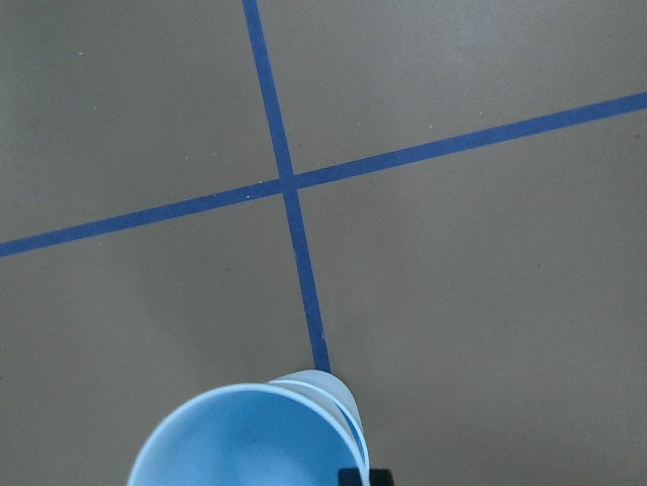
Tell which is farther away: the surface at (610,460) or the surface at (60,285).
My answer is the surface at (60,285).

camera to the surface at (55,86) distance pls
I'd estimate 34.4 cm.

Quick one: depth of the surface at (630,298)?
That's 27.9 cm.

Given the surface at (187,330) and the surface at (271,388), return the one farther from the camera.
The surface at (187,330) is farther.

